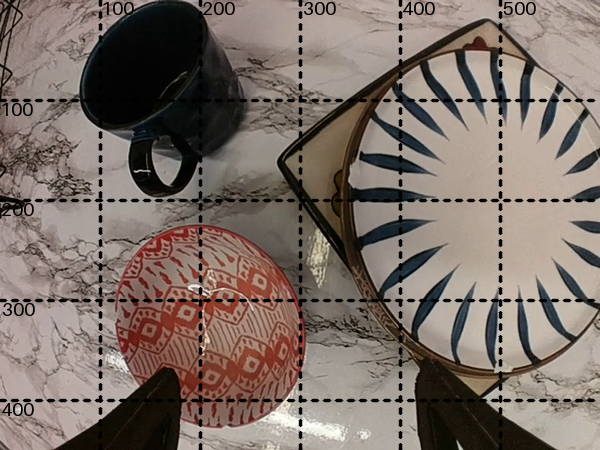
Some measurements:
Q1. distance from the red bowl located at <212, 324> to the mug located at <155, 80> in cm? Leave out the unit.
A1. 18.6

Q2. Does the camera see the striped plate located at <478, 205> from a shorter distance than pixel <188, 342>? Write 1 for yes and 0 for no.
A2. 1

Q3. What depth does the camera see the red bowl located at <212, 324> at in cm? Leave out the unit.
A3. 21.1

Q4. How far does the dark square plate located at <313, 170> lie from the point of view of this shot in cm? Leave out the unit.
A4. 20.0

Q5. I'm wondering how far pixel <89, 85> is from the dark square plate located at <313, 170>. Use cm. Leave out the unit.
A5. 15.5

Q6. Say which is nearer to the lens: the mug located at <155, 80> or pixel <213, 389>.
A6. pixel <213, 389>

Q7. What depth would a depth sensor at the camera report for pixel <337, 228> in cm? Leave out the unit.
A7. 19.2

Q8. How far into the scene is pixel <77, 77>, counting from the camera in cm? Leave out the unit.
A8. 26.7

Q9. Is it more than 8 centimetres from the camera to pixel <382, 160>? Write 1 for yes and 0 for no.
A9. 1

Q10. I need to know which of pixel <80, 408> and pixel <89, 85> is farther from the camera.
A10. pixel <80, 408>

